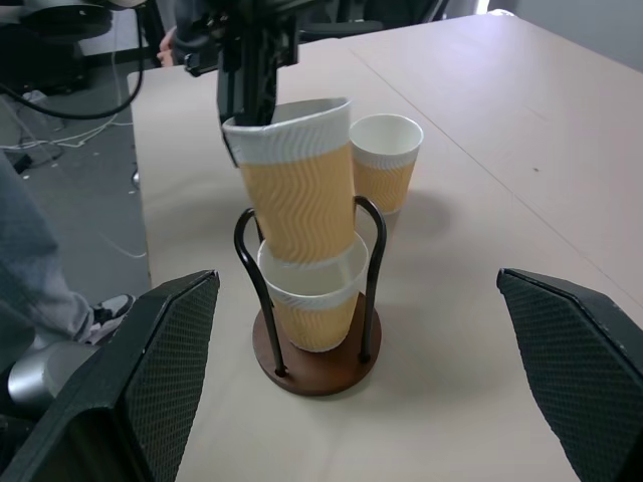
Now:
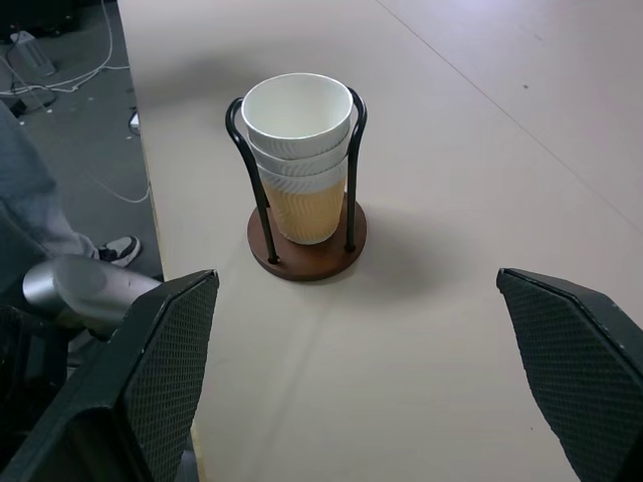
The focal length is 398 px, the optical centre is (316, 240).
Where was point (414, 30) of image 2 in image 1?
[419, 108]
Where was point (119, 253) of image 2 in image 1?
[114, 313]
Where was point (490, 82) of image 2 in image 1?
[498, 164]
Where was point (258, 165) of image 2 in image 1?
[270, 285]
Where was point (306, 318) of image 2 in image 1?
[318, 439]
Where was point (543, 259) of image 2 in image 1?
hidden
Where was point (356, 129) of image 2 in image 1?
[375, 250]
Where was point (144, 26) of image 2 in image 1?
[152, 102]
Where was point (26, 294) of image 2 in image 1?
[12, 392]
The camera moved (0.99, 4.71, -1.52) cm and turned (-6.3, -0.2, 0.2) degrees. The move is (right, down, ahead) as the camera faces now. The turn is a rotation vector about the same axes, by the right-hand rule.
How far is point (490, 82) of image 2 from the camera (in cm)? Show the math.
In image 1: (498, 164)
Lens distortion: small
Corrected for the turn = (498, 164) rotated by (6.3, 0.2, -0.2) degrees = (504, 117)
Parallax in y = 117 - 82 = 35 px
Pixels from centre = 117 - 240 = -123 px
Depth = (focal length * move down - pixels from centre * move ahead) / parallax = (398 * 4.71 - (-123) * (-1.52)) / 35 = (1874.58 - 186.96) / 35 = 1687.62 / 35 = 48.2 cm
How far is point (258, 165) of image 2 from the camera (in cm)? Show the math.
In image 1: (270, 285)
Lens distortion: small
Corrected for the turn = (270, 285) rotated by (6.3, 0.2, -0.2) degrees = (272, 241)
Parallax in y = 241 - 165 = 76 px
Pixels from centre = 241 - 240 = 1 px
Depth = (focal length * move down - pixels from centre * move ahead) / parallax = (398 * 4.71 - 1 * (-1.52)) / 76 = (1874.58 - (-1.52)) / 76 = 1876.1 / 76 = 24.7 cm
